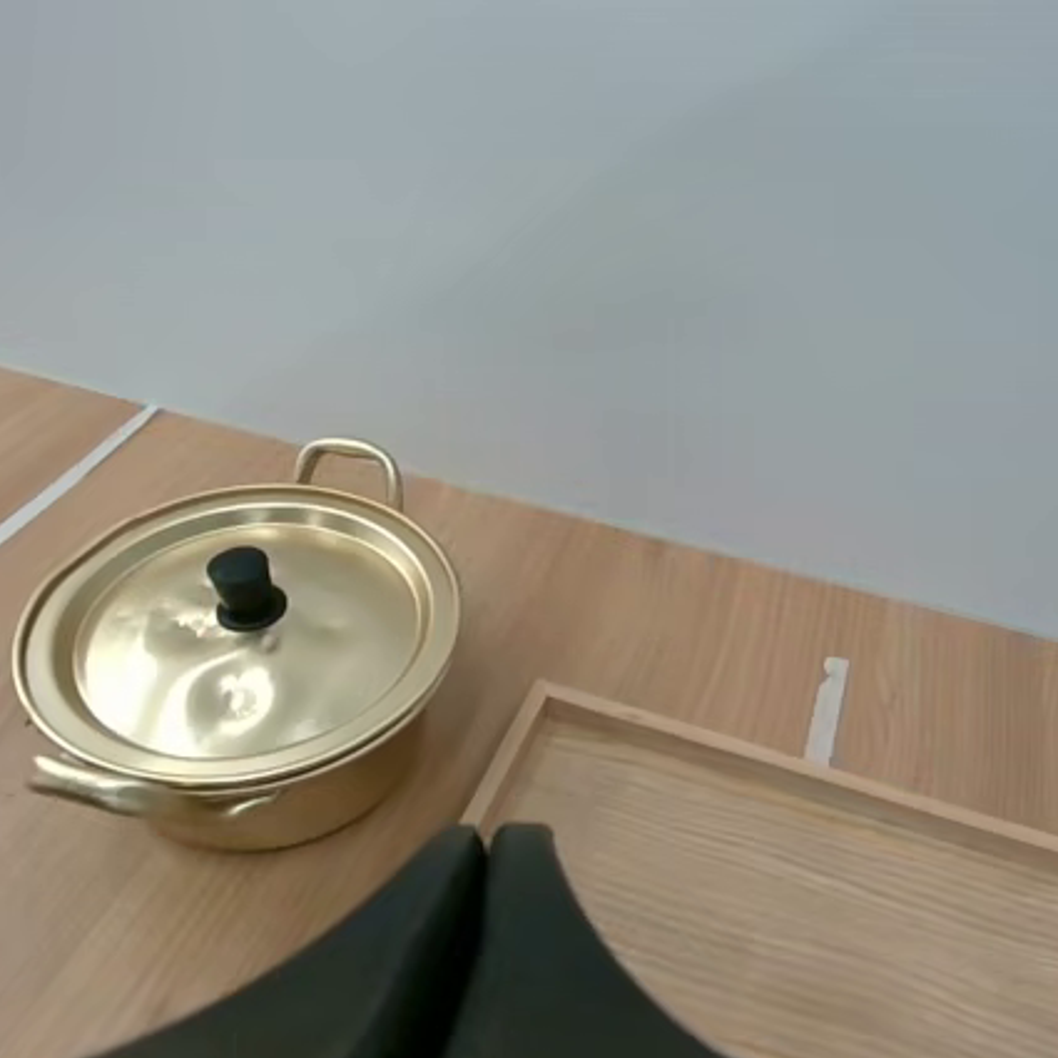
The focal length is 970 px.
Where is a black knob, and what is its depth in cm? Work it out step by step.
Location: (250, 596)
Opposite edges: (238, 549), (256, 629)
Apparent span = √((256 - 238)² + (629 - 549)²) = 82 px
Physical span ≈ 3.2 cm
Depth = focal length · physical span / apparent span = 970 · 3.2 / 82 = 37.9 cm
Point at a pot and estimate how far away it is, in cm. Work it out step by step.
Location: (232, 665)
Opposite edges: (59, 747), (456, 580)
Apparent span = √((456 - 59)² + (747 - 580)²) = 431 px
Physical span ≈ 15.8 cm
Depth = focal length · physical span / apparent span = 970 · 15.8 / 431 = 35.6 cm
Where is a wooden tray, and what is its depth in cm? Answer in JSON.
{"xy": [924, 964], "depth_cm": 36.3}
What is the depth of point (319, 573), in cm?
40.5
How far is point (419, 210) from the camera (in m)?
0.464
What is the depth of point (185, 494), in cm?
55.1
